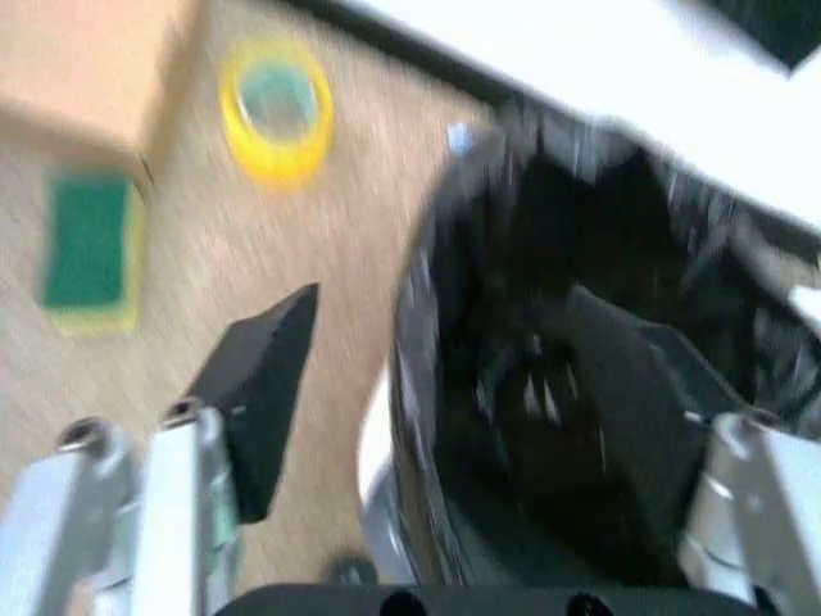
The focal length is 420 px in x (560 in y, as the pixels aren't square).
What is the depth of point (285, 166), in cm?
48.1
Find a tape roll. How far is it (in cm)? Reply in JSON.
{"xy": [280, 150], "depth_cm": 47.6}
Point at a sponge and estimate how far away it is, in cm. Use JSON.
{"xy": [93, 276], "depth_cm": 38.5}
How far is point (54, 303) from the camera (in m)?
0.371
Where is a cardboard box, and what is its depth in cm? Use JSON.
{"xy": [95, 71], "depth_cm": 38.2}
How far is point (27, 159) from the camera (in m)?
0.408
